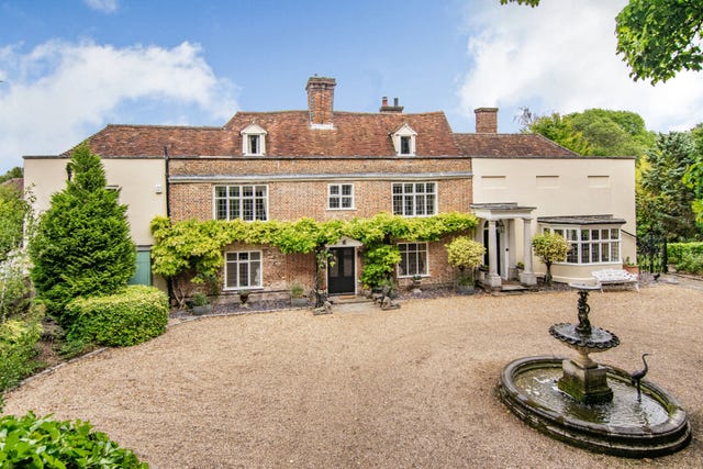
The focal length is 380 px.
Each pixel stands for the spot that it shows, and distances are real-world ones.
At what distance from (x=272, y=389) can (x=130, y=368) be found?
3.92 meters

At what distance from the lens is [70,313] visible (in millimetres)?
11273

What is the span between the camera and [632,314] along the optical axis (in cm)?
1330

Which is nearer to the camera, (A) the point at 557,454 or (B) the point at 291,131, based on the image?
(A) the point at 557,454

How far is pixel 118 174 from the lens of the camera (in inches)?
606

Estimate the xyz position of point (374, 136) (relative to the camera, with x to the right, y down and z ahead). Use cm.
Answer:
(116, -502, 1973)

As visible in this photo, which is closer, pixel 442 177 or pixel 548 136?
pixel 442 177

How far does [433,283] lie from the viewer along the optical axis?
1812cm

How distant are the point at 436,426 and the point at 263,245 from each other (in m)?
11.5

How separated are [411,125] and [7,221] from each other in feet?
55.9

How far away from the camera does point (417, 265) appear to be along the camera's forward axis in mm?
18078

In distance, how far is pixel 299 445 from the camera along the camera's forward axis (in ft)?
20.3

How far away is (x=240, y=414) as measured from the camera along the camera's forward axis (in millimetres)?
7156

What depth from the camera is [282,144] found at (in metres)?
18.4

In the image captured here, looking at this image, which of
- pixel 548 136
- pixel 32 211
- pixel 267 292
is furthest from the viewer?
pixel 548 136

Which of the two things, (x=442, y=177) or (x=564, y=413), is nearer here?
(x=564, y=413)

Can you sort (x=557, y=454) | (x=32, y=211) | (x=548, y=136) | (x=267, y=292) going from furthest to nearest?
(x=548, y=136)
(x=267, y=292)
(x=32, y=211)
(x=557, y=454)

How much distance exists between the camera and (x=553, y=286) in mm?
17750

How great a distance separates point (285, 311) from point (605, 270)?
549 inches

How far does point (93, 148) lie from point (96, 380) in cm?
1194

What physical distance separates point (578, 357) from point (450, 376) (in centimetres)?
259

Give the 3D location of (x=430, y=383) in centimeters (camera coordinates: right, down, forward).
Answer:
(169, 322, 827)

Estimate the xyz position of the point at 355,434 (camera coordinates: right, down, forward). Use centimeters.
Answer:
(6, 337, 647)
